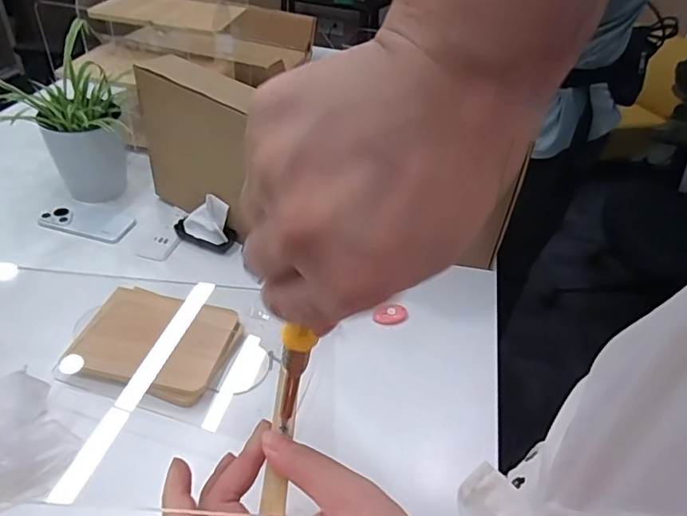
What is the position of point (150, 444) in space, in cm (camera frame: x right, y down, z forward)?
(-22.0, 21.3, 58.3)

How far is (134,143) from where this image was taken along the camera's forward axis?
1086 millimetres

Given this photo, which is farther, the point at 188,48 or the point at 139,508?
the point at 188,48

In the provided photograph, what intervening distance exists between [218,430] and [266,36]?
1.27 metres

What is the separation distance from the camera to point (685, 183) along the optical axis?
1.97m

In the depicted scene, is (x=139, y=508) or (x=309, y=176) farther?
(x=139, y=508)

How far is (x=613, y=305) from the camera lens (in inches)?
66.94

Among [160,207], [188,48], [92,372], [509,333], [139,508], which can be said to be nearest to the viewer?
[139,508]

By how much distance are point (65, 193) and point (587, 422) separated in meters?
0.95

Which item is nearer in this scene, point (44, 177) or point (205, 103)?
point (205, 103)

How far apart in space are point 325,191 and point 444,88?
0.04 m

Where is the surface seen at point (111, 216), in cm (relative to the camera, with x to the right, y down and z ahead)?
(-41.3, -7.5, 91.0)

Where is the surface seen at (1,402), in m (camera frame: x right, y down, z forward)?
(-0.394, 0.166, 0.588)

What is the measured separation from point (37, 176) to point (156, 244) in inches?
13.16

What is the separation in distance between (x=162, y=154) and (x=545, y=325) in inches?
52.69

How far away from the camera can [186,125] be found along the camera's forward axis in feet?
2.65

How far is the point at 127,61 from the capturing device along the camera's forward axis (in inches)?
41.28

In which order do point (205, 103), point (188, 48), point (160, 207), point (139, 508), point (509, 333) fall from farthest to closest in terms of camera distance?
point (509, 333), point (188, 48), point (160, 207), point (205, 103), point (139, 508)

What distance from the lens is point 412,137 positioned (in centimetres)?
14.4

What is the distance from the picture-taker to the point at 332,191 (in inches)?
5.64

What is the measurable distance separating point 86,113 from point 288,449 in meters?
0.79

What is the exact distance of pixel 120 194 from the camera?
0.97m

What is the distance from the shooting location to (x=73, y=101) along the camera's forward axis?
916 mm
